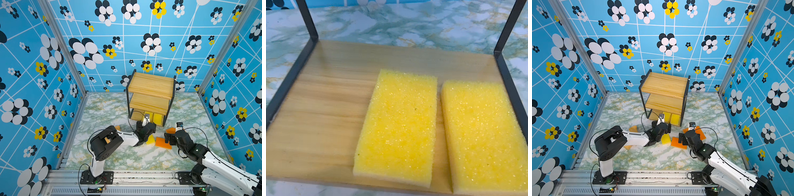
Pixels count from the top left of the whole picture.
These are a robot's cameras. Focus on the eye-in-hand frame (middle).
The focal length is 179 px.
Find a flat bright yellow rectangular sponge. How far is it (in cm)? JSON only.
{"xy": [397, 126], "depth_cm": 16.9}
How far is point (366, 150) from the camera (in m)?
0.155
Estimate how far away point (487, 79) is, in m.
0.243
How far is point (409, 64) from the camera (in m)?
0.255
